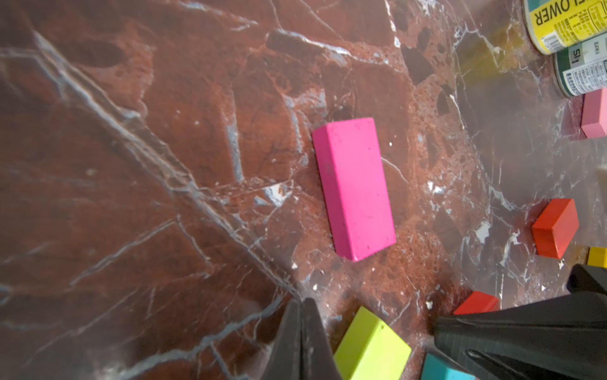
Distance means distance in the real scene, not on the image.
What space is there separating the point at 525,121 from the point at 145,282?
0.318 metres

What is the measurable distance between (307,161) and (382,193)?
0.130 ft

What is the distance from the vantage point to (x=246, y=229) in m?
0.091

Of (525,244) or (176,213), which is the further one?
(525,244)

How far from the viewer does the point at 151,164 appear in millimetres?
78

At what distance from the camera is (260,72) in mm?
96

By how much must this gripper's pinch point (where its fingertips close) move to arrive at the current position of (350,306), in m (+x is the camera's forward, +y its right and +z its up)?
(0.016, 0.026, -0.007)

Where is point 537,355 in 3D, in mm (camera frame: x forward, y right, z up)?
(100, 112, -73)

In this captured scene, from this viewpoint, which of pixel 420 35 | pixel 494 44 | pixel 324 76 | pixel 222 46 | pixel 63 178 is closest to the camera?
pixel 63 178

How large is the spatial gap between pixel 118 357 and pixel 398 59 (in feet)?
0.627

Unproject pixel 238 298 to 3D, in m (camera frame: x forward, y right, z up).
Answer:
(0.089, -0.026, -0.042)

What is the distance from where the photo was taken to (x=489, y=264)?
170mm

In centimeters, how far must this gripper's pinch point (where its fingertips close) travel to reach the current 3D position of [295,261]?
2.0

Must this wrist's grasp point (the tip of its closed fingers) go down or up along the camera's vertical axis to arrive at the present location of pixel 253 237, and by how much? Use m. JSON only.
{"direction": "up", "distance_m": 0.031}

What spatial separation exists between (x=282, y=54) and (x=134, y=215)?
8.9 centimetres

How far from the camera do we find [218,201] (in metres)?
0.087

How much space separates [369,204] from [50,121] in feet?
0.394

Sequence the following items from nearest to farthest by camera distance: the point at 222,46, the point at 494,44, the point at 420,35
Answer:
the point at 222,46 → the point at 420,35 → the point at 494,44

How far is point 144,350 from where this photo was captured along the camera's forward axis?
7.5cm

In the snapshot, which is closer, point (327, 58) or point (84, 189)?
point (84, 189)

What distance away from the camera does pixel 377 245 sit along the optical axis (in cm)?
10.2

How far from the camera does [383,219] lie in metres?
0.104

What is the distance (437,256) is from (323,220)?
9.2cm

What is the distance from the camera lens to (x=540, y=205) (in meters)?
0.214

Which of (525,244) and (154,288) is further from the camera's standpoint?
(525,244)

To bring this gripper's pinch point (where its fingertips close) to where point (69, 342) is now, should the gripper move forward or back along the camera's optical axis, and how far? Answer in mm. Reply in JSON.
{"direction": "back", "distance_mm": 28}

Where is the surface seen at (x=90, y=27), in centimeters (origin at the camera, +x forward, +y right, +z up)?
(7.2, -7.2, 5.2)
